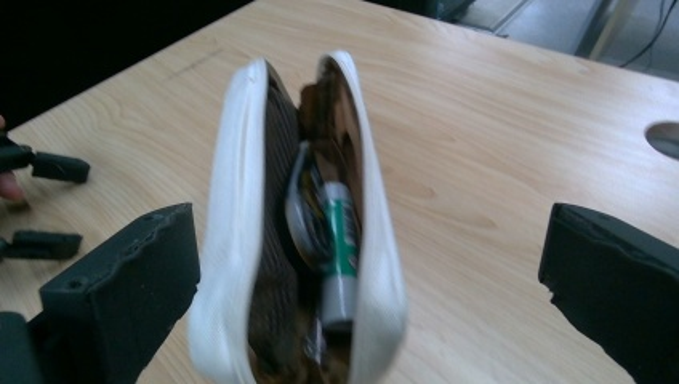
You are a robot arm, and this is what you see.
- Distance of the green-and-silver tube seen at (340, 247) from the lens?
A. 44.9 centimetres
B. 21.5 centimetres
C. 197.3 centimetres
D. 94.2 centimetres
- B.
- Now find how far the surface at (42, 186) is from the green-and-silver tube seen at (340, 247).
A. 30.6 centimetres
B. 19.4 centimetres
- A.
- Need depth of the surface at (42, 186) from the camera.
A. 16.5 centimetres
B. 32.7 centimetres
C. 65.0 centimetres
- B.
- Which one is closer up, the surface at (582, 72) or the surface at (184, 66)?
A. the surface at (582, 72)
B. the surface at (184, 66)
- A.
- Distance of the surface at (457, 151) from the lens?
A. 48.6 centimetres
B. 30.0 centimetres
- B.
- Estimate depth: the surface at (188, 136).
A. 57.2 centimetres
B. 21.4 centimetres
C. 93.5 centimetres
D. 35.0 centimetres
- D.
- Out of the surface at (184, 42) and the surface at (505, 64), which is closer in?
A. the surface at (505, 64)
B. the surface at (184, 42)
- A.
